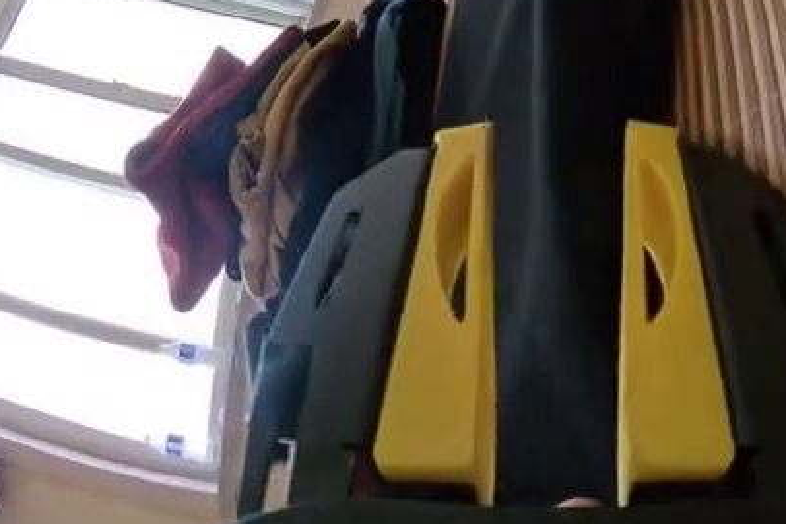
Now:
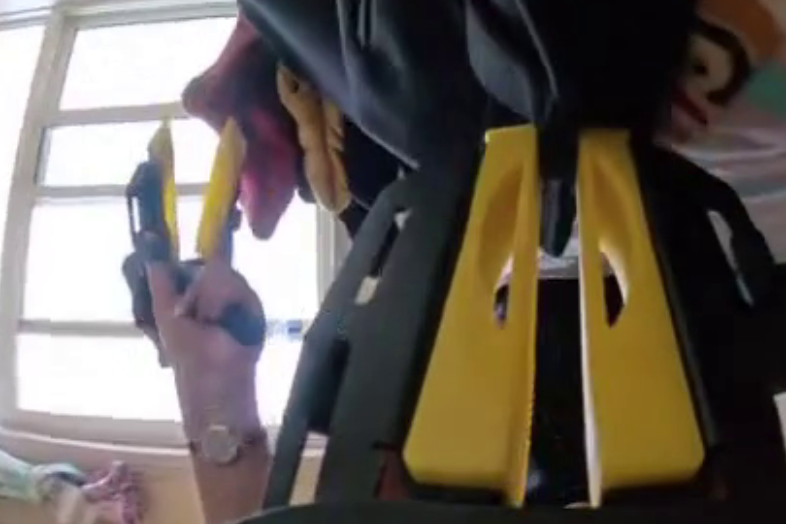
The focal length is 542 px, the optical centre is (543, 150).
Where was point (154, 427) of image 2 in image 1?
[21, 413]
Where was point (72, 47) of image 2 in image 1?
out of view
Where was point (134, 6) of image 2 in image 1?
out of view
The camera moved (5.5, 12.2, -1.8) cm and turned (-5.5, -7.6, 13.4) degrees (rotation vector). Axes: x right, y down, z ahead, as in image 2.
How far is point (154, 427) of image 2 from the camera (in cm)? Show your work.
Match in image 1: (21, 413)
Lens distortion: too large to triangulate
Estimated depth ≈ 143.0 cm
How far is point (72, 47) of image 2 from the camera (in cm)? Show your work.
Match in image 1: out of view, so can't triangulate
Estimated depth ≈ 187.5 cm
